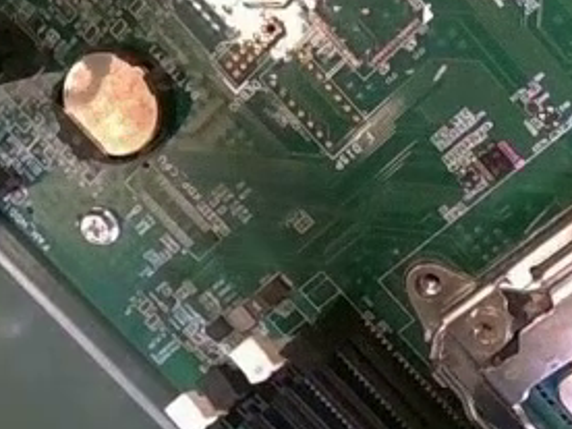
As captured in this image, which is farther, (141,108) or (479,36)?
(141,108)

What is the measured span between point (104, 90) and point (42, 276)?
0.150 feet

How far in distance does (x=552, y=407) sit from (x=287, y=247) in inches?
2.40

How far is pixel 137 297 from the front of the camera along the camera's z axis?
0.181 meters

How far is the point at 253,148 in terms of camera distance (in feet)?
0.525

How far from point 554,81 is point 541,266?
0.033 m

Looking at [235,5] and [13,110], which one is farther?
[13,110]

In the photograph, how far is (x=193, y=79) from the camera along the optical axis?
6.29 inches

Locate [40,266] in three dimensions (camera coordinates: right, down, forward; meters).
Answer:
(-0.051, 0.011, 0.184)

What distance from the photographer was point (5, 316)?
173 millimetres

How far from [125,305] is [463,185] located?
3.11 inches

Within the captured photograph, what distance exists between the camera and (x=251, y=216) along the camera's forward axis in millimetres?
165

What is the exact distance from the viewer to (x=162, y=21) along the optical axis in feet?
0.520

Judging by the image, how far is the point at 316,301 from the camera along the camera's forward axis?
0.546ft

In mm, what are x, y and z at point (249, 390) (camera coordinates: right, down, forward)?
(-7, 34, 158)

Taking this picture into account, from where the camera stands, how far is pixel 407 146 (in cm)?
14.9
